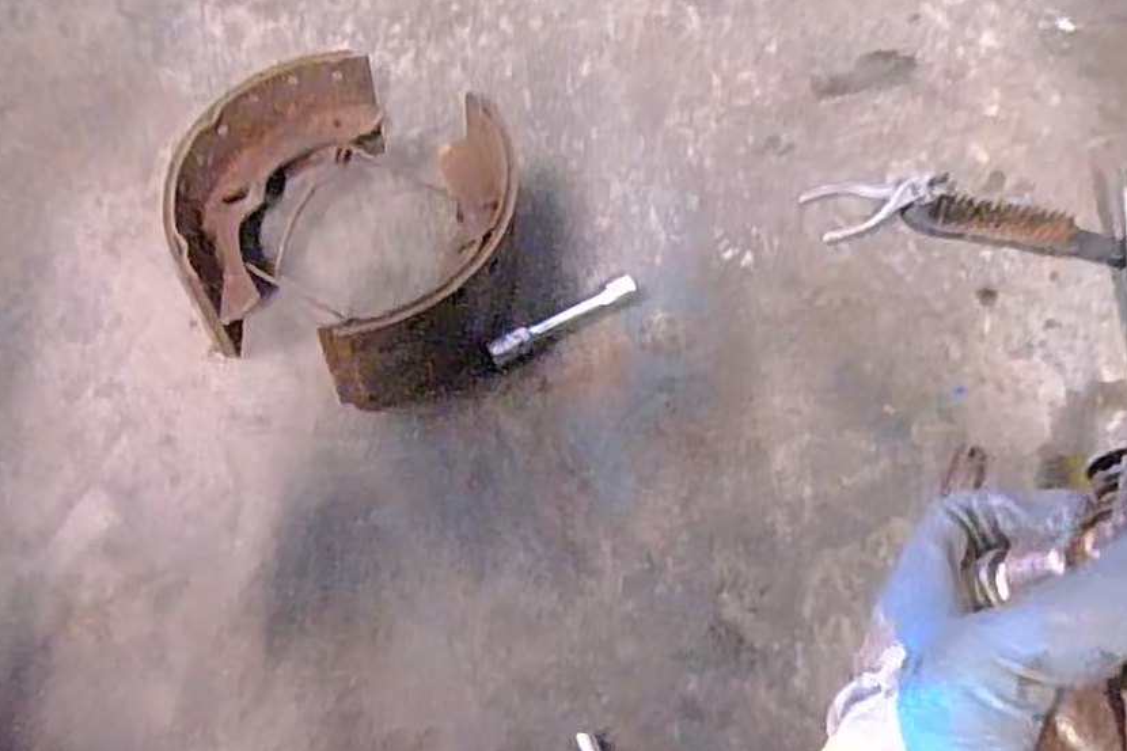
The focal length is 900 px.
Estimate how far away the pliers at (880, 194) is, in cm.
87.1
